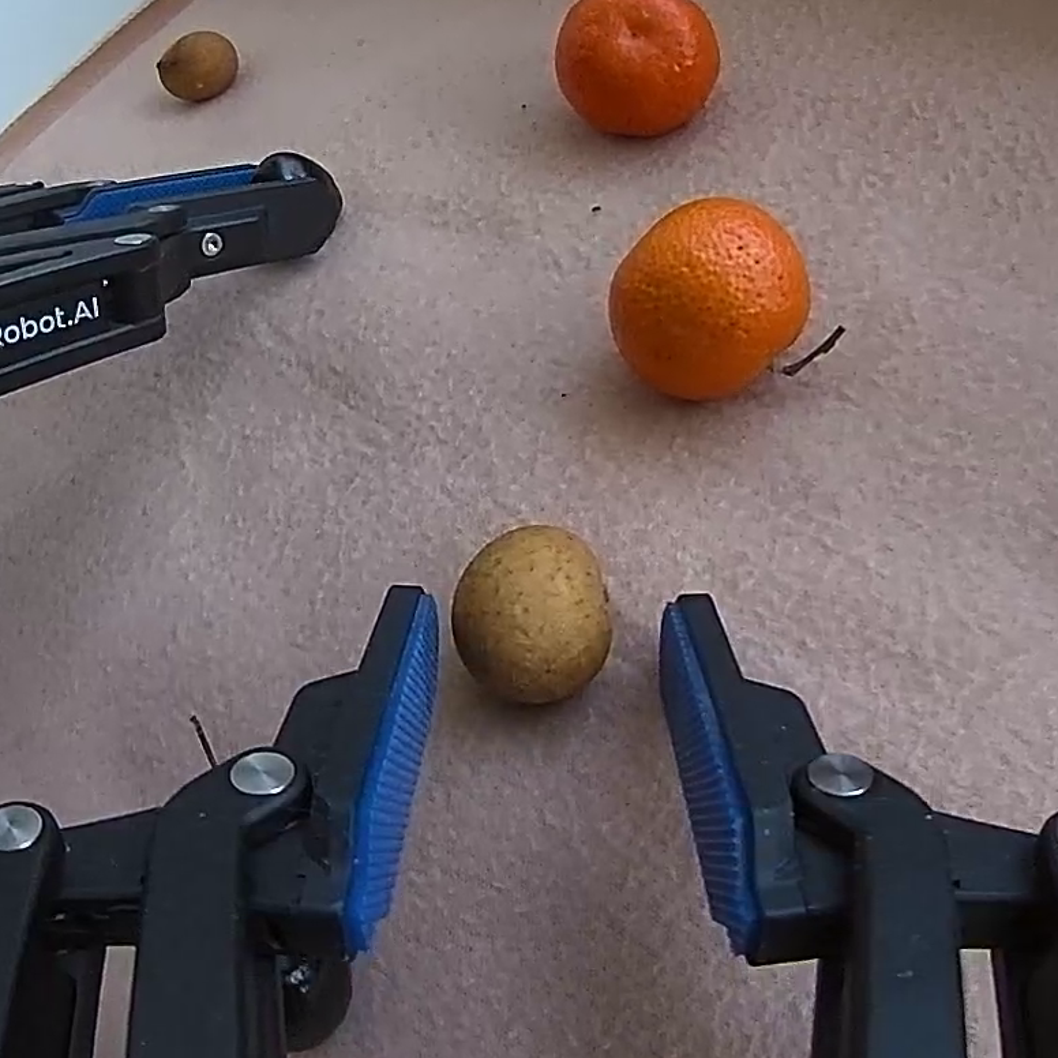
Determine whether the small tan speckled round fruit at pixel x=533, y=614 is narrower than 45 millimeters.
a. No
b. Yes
b
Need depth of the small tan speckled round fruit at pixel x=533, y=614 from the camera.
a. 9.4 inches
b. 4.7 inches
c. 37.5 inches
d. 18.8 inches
b
